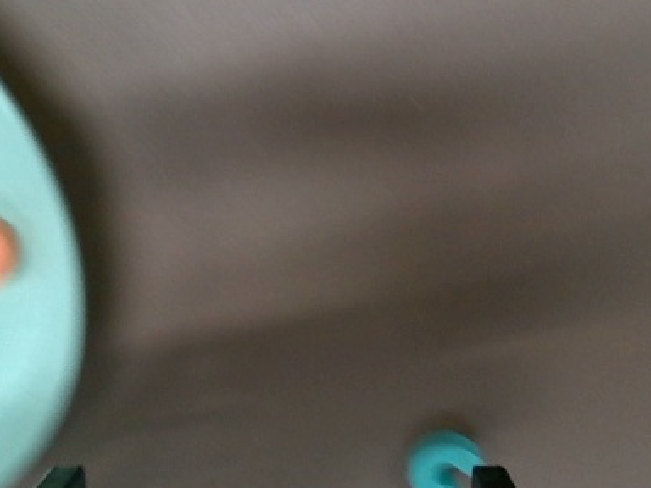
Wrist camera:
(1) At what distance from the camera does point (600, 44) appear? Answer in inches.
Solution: About 7.3 in from the camera.
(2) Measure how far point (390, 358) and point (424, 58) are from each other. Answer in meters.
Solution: About 0.097 m apart.
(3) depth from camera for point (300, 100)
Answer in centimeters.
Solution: 19.1 cm.
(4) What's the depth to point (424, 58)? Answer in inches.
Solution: Somewhere near 7.4 in.
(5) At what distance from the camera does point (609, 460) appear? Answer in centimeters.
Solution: About 23.3 cm from the camera.
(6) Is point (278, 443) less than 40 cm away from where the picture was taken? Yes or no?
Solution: yes
